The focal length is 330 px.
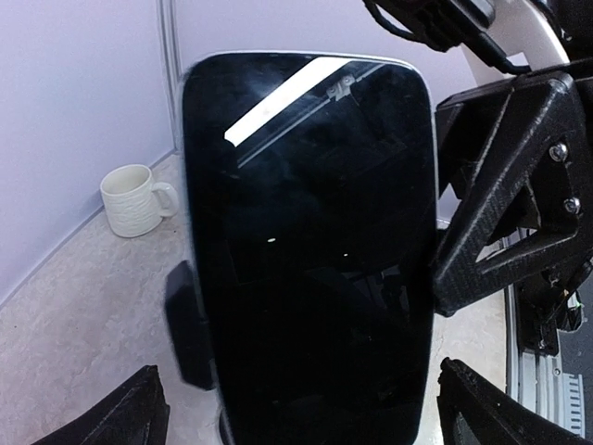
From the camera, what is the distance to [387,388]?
0.310 ft

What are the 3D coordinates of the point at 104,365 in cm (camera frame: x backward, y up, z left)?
(-32.4, -17.3, 23.4)

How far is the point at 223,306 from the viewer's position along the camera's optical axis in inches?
2.99

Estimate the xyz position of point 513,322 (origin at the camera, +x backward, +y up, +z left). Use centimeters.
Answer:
(-38.5, -14.2, -31.1)

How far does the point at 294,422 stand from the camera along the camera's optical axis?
89 millimetres

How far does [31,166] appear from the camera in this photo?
402mm

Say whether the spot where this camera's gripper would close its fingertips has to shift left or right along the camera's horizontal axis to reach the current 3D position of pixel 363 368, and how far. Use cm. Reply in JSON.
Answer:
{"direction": "right", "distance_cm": 1.9}

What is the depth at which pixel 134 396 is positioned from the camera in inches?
2.93

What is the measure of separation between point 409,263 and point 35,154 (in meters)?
0.567

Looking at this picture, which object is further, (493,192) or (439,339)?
(439,339)

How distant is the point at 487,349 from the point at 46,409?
557mm

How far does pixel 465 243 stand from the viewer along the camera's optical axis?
0.279 feet

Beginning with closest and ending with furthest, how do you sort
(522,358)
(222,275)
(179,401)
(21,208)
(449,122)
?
(222,275), (449,122), (179,401), (522,358), (21,208)

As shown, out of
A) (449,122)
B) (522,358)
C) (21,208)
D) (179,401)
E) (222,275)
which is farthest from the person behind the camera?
(21,208)

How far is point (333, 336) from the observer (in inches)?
3.38

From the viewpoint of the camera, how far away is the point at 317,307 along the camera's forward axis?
8.3cm

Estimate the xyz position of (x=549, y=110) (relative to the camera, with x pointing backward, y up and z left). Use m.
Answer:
(-0.077, 0.035, -0.079)

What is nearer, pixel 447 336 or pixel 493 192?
pixel 493 192

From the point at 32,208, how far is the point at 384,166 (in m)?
0.577

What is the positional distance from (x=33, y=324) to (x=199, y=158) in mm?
481

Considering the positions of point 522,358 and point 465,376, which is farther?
point 522,358

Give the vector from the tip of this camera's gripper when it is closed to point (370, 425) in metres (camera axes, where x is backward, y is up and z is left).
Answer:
(-0.002, -0.019, -0.024)

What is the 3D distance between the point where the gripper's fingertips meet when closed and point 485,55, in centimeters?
14.0

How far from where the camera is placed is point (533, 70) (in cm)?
10.3

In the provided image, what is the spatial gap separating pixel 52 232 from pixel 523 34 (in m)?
0.661

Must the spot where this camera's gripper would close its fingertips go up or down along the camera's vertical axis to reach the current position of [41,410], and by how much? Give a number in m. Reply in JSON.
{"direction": "down", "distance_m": 0.174}

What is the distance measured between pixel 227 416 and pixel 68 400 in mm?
353
